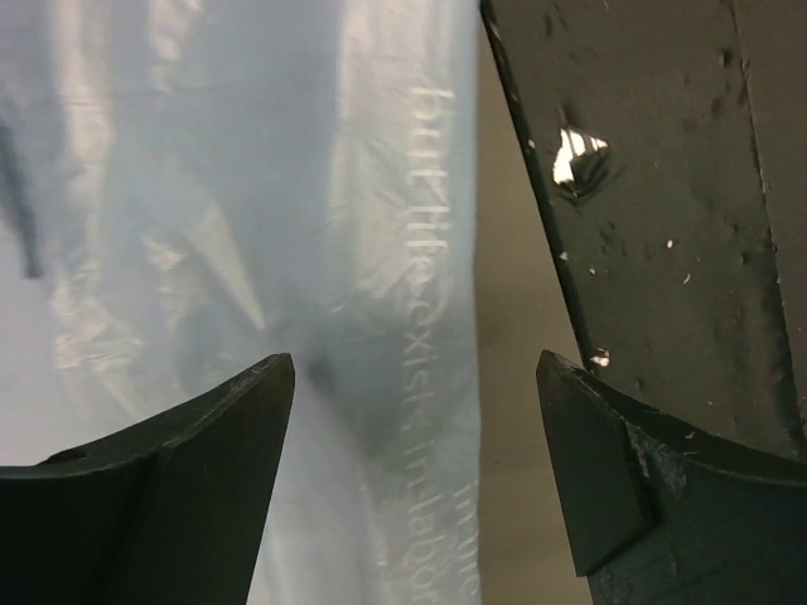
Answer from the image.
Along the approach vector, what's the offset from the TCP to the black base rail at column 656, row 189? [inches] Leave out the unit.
1.7
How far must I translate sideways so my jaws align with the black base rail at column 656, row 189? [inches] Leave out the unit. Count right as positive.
2.9
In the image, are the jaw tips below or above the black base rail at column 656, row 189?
below
